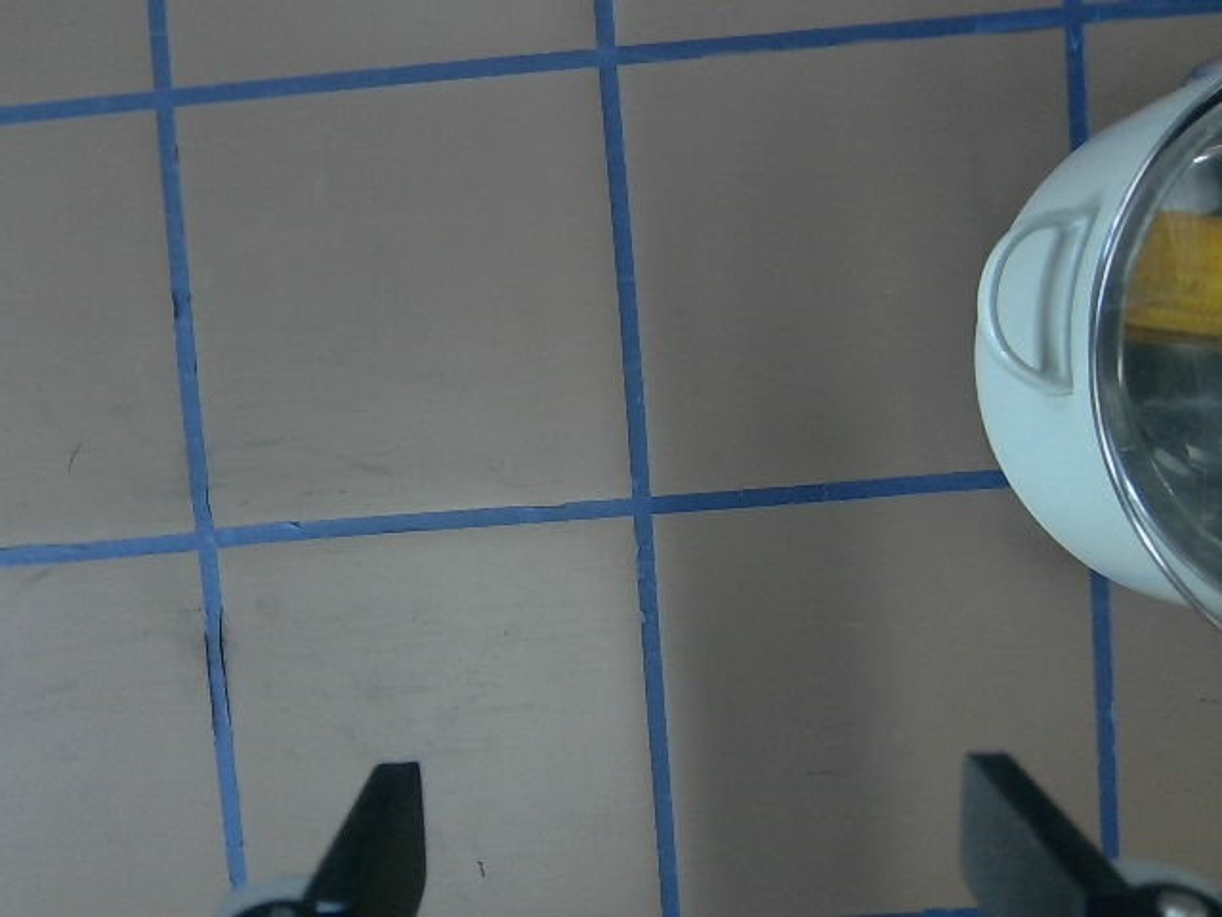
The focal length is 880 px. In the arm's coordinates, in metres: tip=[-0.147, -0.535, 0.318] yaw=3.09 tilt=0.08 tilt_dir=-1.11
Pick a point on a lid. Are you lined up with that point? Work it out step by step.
Lid: at (1156, 335)
Spot straight below the gripper: (664, 548)
Error right in the image ≈ 0.219 m
Error up in the image ≈ 0.102 m
Image right, in the arm's axes = (cos(yaw), sin(yaw)) = (cos(3.09), sin(3.09)) = (-0.999, 0.052)
Image up, in the arm's axes = (-sin(yaw), cos(yaw)) = (-0.052, -0.999)
Move = error right × image right + error up × image up = 0.219 × (-0.999, 0.052) + 0.102 × (-0.052, -0.999) = (-0.224, -0.091) m
New position = tip + move = (-0.147, -0.535) + (-0.224, -0.091) = (-0.371, -0.626) m
Distance to move = √((-0.224)² + (-0.091)²) = 0.242 m
Lined up (within 0.02 m)? 0.242 ≥ 0.02, so no
